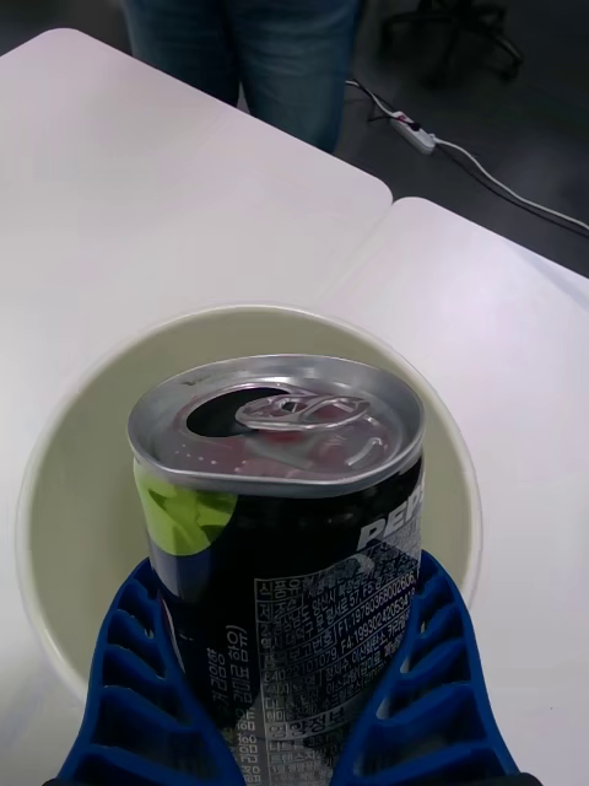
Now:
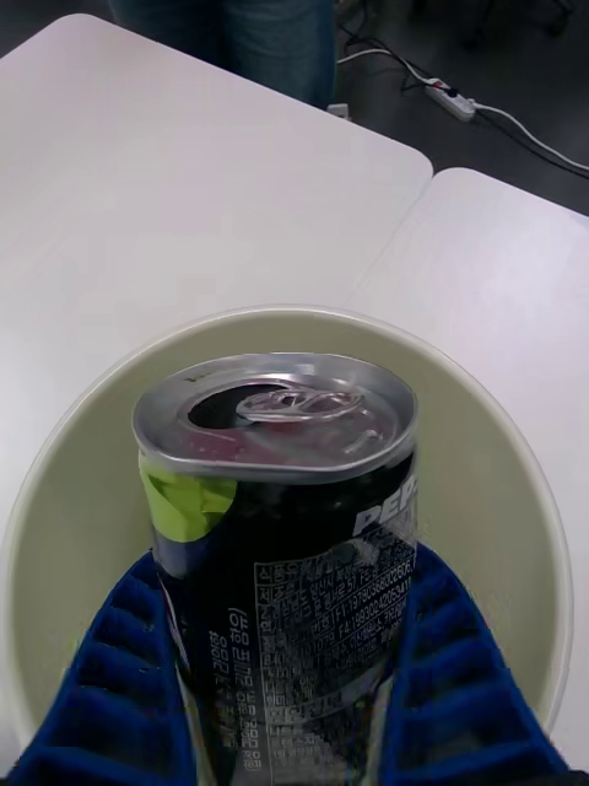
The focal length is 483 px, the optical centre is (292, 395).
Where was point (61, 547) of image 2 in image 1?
[70, 498]
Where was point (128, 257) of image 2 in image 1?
[110, 260]
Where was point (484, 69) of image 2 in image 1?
[443, 107]
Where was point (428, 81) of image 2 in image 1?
[393, 114]
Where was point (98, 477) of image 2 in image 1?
[100, 443]
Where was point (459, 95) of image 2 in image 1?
[421, 129]
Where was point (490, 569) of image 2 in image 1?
[426, 525]
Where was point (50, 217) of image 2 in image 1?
[35, 218]
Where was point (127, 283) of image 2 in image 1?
[108, 284]
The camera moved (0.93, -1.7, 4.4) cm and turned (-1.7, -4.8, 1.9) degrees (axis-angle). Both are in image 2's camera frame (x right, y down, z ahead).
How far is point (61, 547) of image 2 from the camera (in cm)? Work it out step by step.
In image 1: (70, 498)
Lens distortion: small
Corrected for the turn = (70, 498) rotated by (1.7, 4.8, -1.9) degrees = (122, 486)
Parallax in x = 122 - 61 = 61 px
Pixels from centre = 122 - 292 = -170 px
Depth = (focal length × move right - pixels from centre × move ahead) / parallax = (483 × 0.93 - (-170) × 4.4) / 61 = (449.19 - (-748)) / 61 = 1197.19 / 61 = 19.6 cm
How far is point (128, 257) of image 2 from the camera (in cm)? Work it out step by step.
In image 1: (110, 260)
Lens distortion: small
Corrected for the turn = (110, 260) rotated by (1.7, 4.8, -1.9) degrees = (149, 254)
Parallax in x = 149 - 128 = 21 px
Pixels from centre = 149 - 292 = -143 px
Depth = (focal length × move right - pixels from centre × move ahead) / parallax = (483 × 0.93 - (-143) × 4.4) / 21 = (449.19 - (-629.2)) / 21 = 1078.39 / 21 = 51.4 cm
